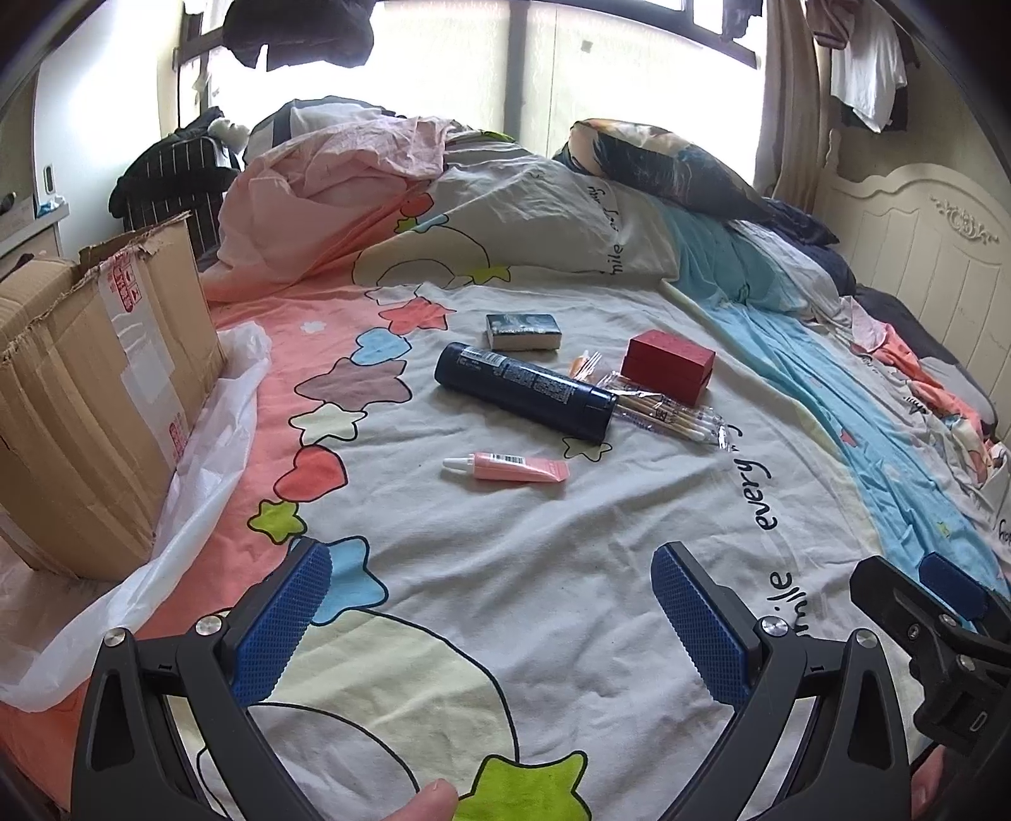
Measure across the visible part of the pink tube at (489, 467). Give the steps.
Real size ≈ 7.7 cm
Edge pixels: (442, 463), (568, 474)
Apparent size = √((568 - 442)² + (474 - 463)²) = 126 px
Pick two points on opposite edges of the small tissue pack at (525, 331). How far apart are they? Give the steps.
Real size ≈ 6.7 cm
Edge pixels: (486, 334), (560, 330)
Apparent size = √((560 - 486)² + (334 - 330)²) = 74 px
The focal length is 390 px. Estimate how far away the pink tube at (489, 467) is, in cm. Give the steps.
Depth = focal length × real size / apparent size = 390 × 7.7 / 126 = 23.8 cm
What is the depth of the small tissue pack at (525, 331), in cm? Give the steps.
Depth = focal length × real size / apparent size = 390 × 6.7 / 74 = 35.3 cm
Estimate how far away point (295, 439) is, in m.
0.25
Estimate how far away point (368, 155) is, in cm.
40.2
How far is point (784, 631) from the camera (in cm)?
5.8
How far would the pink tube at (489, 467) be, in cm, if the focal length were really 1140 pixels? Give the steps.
Depth = focal length × real size / apparent size = 1140 × 7.7 / 126 = 69.7 cm
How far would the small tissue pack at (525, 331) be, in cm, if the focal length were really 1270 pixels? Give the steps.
Depth = focal length × real size / apparent size = 1270 × 6.7 / 74 = 115.0 cm
